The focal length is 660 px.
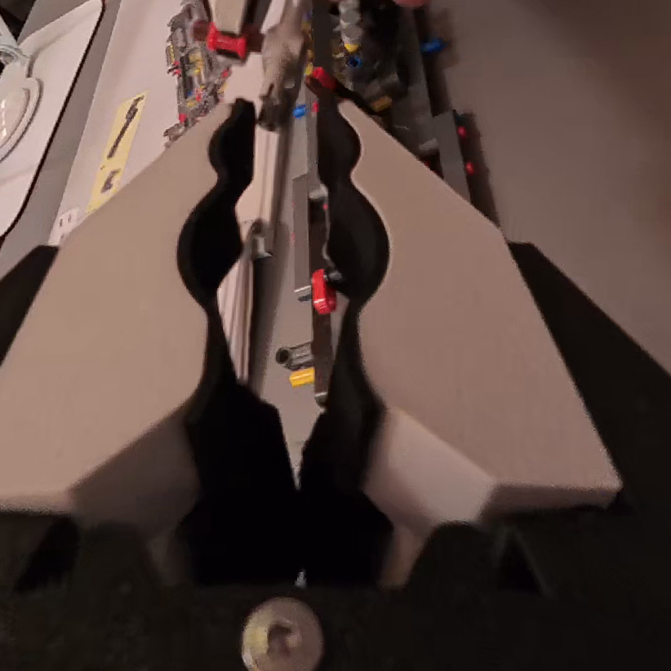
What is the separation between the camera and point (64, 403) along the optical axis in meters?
0.074

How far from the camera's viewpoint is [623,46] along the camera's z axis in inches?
7.88

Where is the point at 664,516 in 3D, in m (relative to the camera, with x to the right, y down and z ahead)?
(0.031, 0.015, 0.070)

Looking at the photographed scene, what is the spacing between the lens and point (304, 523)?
22.5 centimetres

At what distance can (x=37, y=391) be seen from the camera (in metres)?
0.075

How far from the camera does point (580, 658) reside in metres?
0.057

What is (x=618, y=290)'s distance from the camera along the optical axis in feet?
0.609

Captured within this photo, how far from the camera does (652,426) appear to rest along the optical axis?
7.7 centimetres

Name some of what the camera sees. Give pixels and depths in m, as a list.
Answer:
- red pin (229, 42): 0.127 m

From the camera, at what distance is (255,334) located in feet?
0.876
